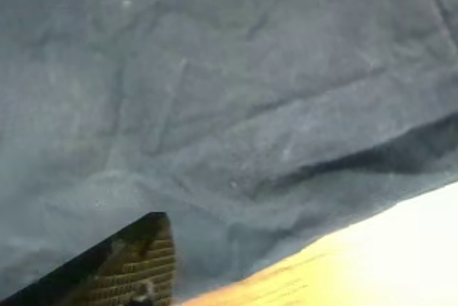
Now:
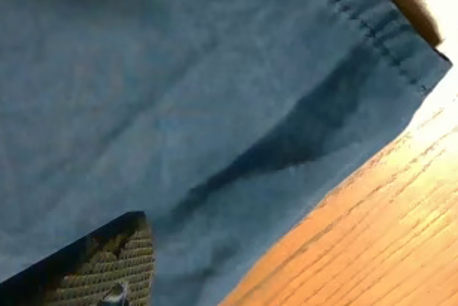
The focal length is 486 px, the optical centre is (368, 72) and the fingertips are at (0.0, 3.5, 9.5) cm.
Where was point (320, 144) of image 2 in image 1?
[420, 164]
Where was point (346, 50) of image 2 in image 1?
out of view
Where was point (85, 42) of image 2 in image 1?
[288, 39]
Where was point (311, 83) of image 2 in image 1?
[426, 119]
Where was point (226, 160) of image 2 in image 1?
[339, 154]
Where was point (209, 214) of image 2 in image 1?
[312, 189]
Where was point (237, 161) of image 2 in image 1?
[348, 157]
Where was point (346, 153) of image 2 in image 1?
[438, 176]
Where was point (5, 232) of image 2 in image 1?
[139, 151]
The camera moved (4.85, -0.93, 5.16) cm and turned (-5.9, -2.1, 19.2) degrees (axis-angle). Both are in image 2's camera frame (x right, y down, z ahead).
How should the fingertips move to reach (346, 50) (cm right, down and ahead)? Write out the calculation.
Same point in image 1: out of view, so can't triangulate
Depth ≈ 14.2 cm
Right of the camera = (x − centre x) × depth ÷ focal length = (346 − 368) × 14.2 ÷ 486 = -0.6 cm
Down from the camera = (y − centre y) × depth ÷ focal length = (50 − 72) × 14.2 ÷ 486 = -0.6 cm
Offset = (right, down, depth) − fingertips = (-0.6, -0.6, 14.2) − (0.0, 3.5, 9.5) = (-0.6, -4.1, 4.7) cm
If I closed now, would that point be between the fingertips? no
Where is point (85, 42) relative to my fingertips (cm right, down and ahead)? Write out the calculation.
Same point in image 1: (288, 39)
Lens distortion: small
Without the rotation = (288, 39) rotated by (5.9, 2.1, -19.2) degrees = (290, 15)
Parallax in x = 290 − 85 = 205 px
Pixels from centre = 290 − 368 = -78 px
Depth = (focal length × move right − pixels from centre × move ahead) ÷ parallax = (486 × 4.85 − (-78) × 5.16) ÷ 205 = (2357.1 − (-402.48)) ÷ 205 = 2759.58 ÷ 205 = 13.5 cm
Right of the camera = (x − centre x) × depth ÷ focal length = (85 − 368) × 13.5 ÷ 486 = -7.9 cm
Down from the camera = (y − centre y) × depth ÷ focal length = (42 − 72) × 13.5 ÷ 486 = -0.8 cm
Offset = (right, down, depth) − fingertips = (-7.9, -0.8, 13.5) − (0.0, 3.5, 9.5) = (-7.9, -4.3, 4.0) cm
If I closed now, would that point be between the fingertips? no
